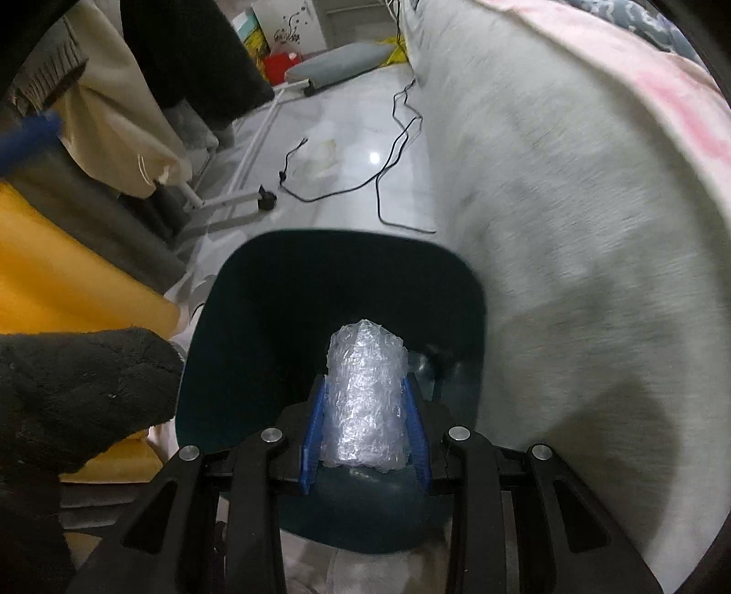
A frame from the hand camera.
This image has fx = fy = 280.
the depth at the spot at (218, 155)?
About 78.1cm.
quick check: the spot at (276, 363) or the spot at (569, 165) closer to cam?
The spot at (569, 165).
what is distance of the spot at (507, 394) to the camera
About 10.6cm.
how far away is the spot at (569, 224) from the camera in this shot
About 7.1cm.
